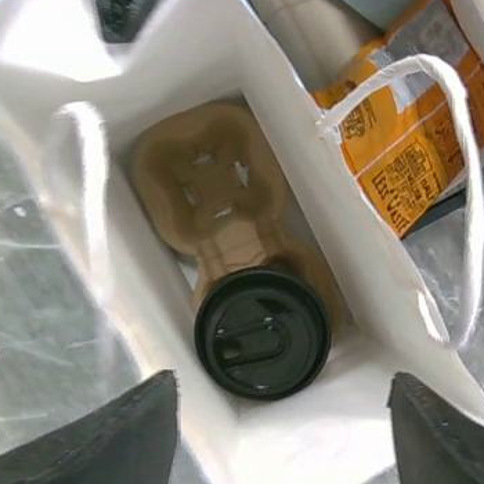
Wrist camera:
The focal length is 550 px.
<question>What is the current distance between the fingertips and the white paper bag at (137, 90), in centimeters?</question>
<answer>17.8</answer>
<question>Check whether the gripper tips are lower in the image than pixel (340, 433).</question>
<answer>no</answer>
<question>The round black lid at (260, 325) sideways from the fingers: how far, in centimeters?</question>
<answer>2.2 to the left</answer>
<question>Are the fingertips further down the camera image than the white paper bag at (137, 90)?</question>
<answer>yes</answer>
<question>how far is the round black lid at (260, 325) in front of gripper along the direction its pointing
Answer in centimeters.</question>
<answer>13.0</answer>
